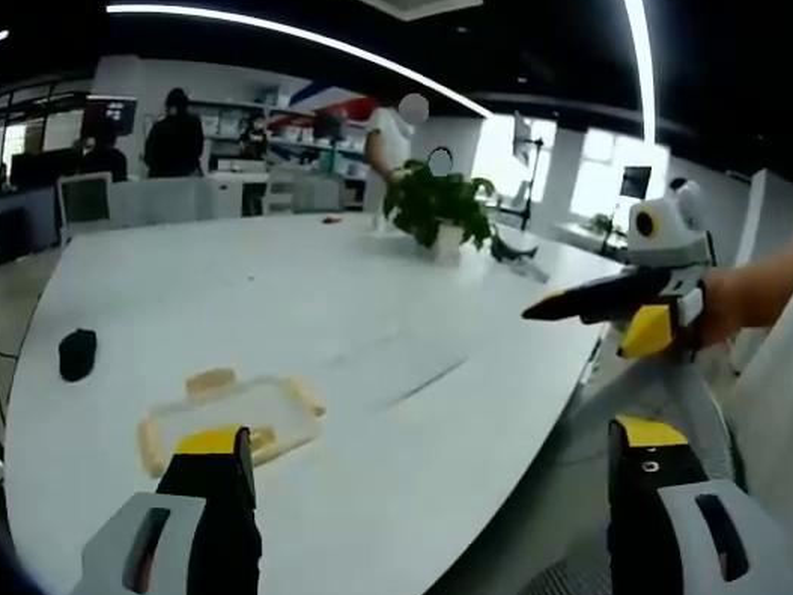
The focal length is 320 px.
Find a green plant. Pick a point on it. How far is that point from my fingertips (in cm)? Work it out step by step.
Where the fingertips would meet: at (424, 403), depth ≈ 12.4 cm
Green plant: at (425, 199), depth ≈ 88.9 cm
Ahead = object depth - fingertip depth = 88.9 - 12.4 = 76.5 cm
Right of the fingertips ≈ -1.4 cm
Down from the fingertips ≈ -27.9 cm
Total distance = √(ahead² + right² + down²) = √(76.5² + (-1.4)² + (-27.9)²) = 81.4 cm
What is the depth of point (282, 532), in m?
0.17
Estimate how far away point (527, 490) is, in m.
0.27
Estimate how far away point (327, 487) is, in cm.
22.4
